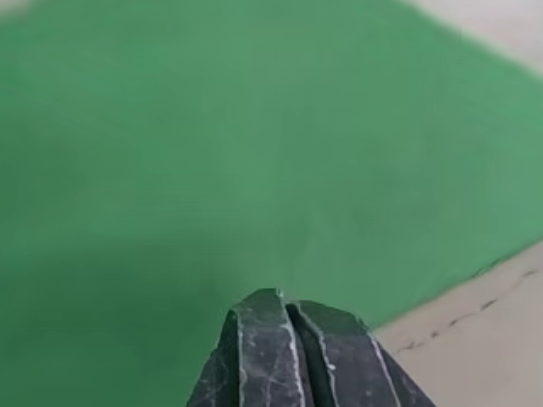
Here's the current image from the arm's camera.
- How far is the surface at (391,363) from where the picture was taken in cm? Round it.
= 7
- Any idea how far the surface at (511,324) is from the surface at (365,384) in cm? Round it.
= 6
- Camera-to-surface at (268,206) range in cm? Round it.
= 12
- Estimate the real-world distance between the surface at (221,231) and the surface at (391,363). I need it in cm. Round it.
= 5
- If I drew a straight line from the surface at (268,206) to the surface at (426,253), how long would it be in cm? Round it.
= 3
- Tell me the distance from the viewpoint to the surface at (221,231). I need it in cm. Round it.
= 12
